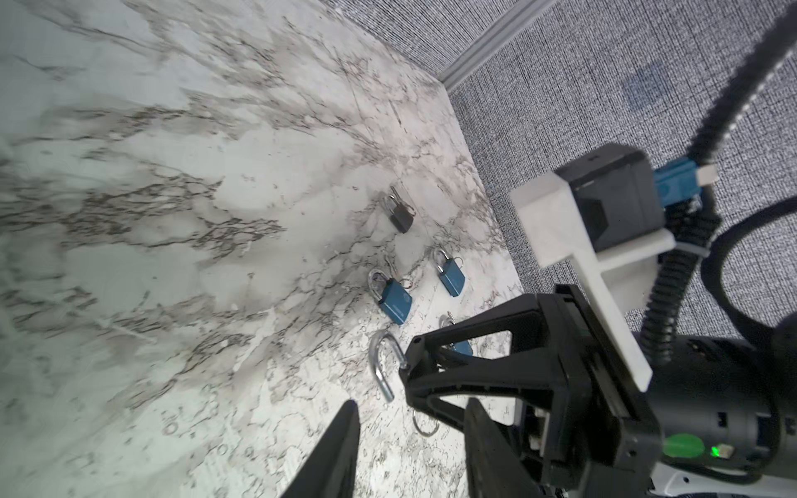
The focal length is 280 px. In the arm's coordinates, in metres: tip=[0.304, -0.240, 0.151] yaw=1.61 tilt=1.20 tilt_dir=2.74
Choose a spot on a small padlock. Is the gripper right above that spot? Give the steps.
Small padlock: at (394, 299)
Where the gripper would land: (238, 426)
Error right in the picture ≈ 0.120 m
Error up in the picture ≈ 0.112 m
Picture right, in the arm's axes = (cos(yaw), sin(yaw)) = (cos(1.61), sin(1.61)) = (-0.039, 0.999)
Picture up, in the arm's axes = (-sin(yaw), cos(yaw)) = (-0.999, -0.039)
Move = error right × picture right + error up × picture up = 0.120 × (-0.039, 0.999) + 0.112 × (-0.999, -0.039) = (-0.117, 0.116) m
New position = tip + move = (0.304, -0.240) + (-0.117, 0.116) = (0.187, -0.124) m
Distance to move = √((-0.117)² + 0.116²) = 0.165 m
Lined up (within 0.02 m)? 0.165 ≥ 0.02, so no
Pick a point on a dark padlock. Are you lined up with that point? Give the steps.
Dark padlock: at (399, 211)
Where the gripper would land: (238, 426)
Error right in the picture ≈ 0.129 m
Error up in the picture ≈ 0.234 m
Picture right, in the arm's axes = (cos(yaw), sin(yaw)) = (cos(1.61), sin(1.61)) = (-0.039, 0.999)
Picture up, in the arm's axes = (-sin(yaw), cos(yaw)) = (-0.999, -0.039)
Move = error right × picture right + error up × picture up = 0.129 × (-0.039, 0.999) + 0.234 × (-0.999, -0.039) = (-0.239, 0.120) m
New position = tip + move = (0.304, -0.240) + (-0.239, 0.120) = (0.065, -0.120) m
Distance to move = √((-0.239)² + 0.120²) = 0.267 m
Lined up (within 0.02 m)? 0.267 ≥ 0.02, so no
